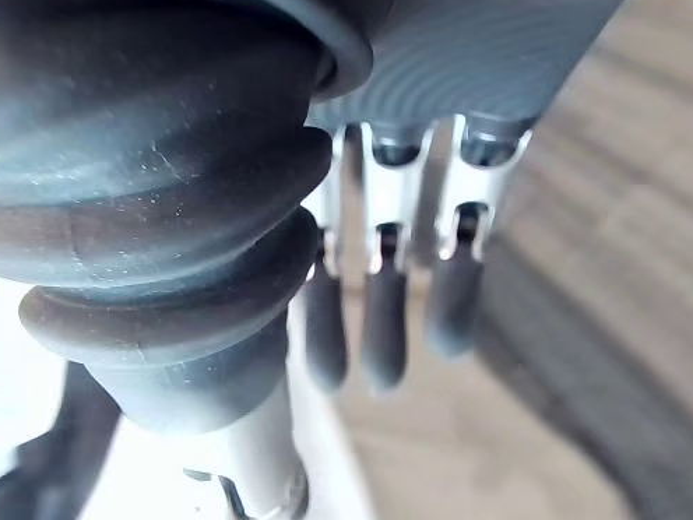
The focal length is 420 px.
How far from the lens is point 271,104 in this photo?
0.199 ft

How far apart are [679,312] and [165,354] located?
0.671 meters

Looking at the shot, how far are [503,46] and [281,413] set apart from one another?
91mm

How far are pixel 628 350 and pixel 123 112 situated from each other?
27.55 inches

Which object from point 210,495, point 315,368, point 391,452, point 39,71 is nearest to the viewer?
point 39,71

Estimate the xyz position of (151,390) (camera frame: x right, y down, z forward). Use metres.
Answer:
(-0.038, 0.025, 0.080)

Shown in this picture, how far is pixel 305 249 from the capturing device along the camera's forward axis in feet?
0.260

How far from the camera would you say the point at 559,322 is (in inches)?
26.88

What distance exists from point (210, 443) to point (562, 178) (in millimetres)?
763

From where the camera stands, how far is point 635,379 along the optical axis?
583mm

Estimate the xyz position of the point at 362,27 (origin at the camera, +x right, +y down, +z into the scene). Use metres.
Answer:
(0.002, -0.036, 0.066)

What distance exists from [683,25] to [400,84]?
77.5cm

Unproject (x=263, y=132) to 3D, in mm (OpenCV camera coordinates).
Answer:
(-12, -18, 61)

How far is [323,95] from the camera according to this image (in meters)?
0.077

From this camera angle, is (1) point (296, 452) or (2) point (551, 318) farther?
(2) point (551, 318)

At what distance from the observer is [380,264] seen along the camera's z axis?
13.2 centimetres

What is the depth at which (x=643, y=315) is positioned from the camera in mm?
593

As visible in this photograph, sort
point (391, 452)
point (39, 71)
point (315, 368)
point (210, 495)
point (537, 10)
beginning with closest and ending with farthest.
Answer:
point (39, 71) < point (537, 10) < point (210, 495) < point (315, 368) < point (391, 452)

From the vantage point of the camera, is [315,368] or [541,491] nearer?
[315,368]

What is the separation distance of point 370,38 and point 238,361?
0.062 meters

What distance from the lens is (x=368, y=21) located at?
67 mm

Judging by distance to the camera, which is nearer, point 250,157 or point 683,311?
point 250,157

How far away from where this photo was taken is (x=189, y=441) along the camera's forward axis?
0.302 feet
